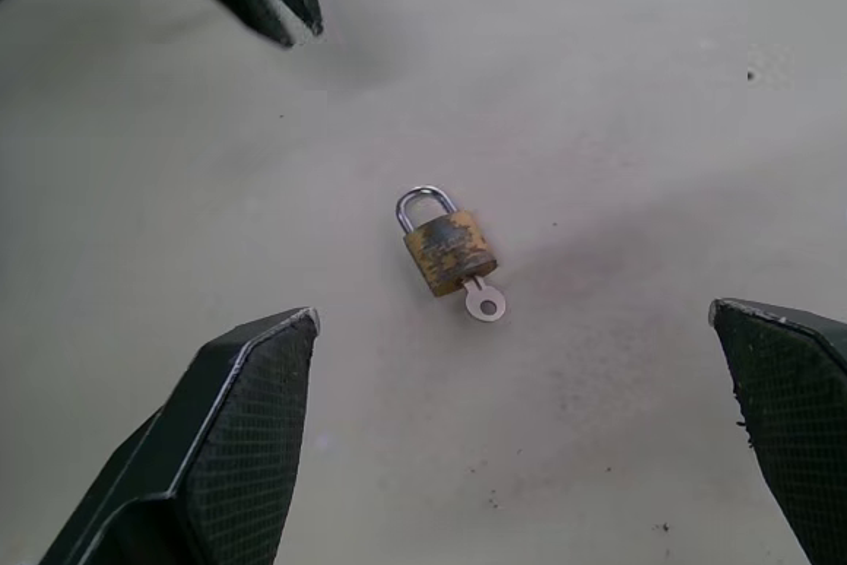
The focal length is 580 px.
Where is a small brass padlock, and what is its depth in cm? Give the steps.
Pixel: (453, 256)
Edge pixels: (422, 272), (484, 239)
Span in the image = √((484 - 422)² + (272 - 239)²) = 70 px
Actual span ≈ 2.3 cm
Distance from the camera = focal length · actual span / span in the image = 580 · 2.3 / 70 = 19.1 cm
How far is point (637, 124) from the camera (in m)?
0.218
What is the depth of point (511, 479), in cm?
16.2
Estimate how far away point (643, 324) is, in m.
0.179
